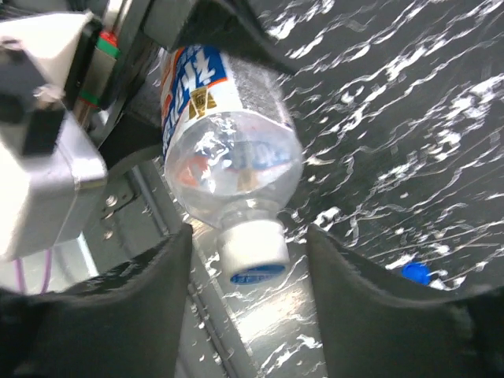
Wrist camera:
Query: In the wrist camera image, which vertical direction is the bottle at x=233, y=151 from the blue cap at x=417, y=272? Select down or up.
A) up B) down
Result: A)
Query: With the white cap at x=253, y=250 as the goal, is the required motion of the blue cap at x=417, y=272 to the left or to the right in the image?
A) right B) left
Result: B)
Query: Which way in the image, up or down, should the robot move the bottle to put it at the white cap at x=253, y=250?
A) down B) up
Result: A)
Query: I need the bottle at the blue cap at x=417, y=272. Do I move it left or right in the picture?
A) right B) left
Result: A)
